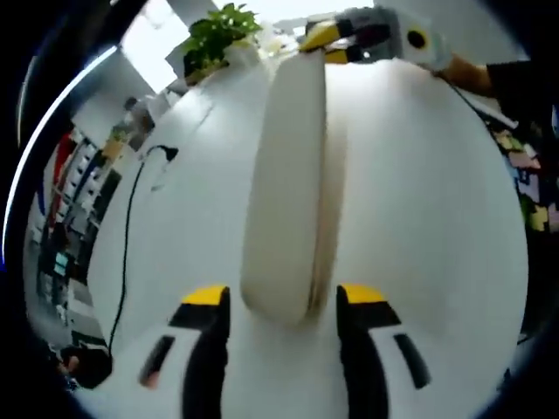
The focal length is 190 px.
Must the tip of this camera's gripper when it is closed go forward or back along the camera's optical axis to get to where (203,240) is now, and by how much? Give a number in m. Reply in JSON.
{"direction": "forward", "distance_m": 0.071}

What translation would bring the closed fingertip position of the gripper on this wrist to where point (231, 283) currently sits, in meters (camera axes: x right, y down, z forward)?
(-0.047, 0.021, 0.032)

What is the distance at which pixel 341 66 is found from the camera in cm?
29.4

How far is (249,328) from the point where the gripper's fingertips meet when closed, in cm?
6.0

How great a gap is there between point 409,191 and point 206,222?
220mm

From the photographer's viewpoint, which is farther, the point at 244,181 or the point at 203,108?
the point at 203,108

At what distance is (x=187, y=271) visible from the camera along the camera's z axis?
184 mm

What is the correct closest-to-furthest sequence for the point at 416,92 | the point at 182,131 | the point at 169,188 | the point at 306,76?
the point at 306,76, the point at 416,92, the point at 169,188, the point at 182,131

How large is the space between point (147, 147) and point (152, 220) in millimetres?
569

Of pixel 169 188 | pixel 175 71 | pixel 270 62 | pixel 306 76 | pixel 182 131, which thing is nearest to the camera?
pixel 306 76

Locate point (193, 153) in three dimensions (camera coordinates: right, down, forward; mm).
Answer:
(-181, -106, 320)

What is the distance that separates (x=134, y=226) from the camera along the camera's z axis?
0.994ft

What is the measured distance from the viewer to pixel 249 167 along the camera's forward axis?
225 mm

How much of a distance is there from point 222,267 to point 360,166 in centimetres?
16.9

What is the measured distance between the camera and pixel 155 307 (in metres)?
0.176

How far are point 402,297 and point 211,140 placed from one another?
0.366 meters

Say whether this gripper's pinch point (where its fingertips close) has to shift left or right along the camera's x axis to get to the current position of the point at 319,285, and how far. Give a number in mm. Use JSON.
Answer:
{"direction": "right", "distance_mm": 29}

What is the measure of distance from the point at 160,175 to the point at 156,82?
3.683 m

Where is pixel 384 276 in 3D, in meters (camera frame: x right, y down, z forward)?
(0.073, 0.051, 0.113)

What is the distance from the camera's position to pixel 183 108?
2.053ft

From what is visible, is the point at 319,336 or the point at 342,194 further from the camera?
the point at 342,194

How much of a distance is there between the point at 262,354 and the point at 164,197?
30.3 cm

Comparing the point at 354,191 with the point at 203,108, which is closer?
the point at 354,191

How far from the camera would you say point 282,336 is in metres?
0.117

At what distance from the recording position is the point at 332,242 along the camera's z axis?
0.141 metres

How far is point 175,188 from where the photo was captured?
28.4 cm

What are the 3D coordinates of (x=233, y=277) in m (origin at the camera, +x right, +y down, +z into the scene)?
(-0.048, 0.066, 0.159)
